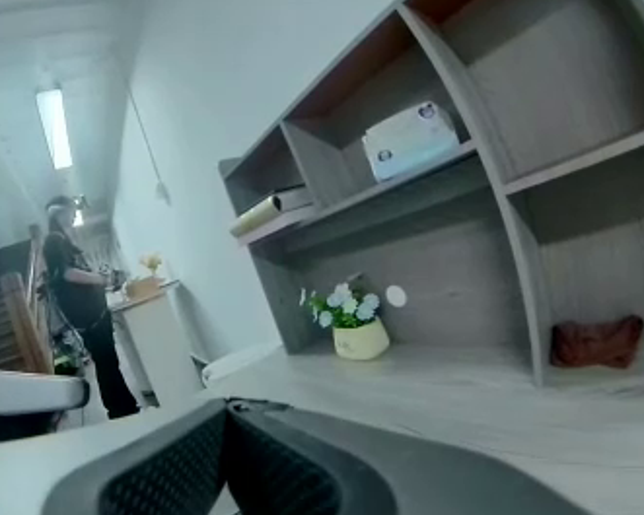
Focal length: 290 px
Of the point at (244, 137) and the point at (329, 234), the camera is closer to the point at (329, 234).
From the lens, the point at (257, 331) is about 126.5 centimetres away.
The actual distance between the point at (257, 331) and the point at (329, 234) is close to 70.3 centimetres.
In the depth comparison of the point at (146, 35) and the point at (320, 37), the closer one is the point at (320, 37).
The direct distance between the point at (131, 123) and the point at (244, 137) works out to 154.0 centimetres.
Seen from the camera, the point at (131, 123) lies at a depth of 173.8 centimetres.
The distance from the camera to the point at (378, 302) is 66.5 centimetres.
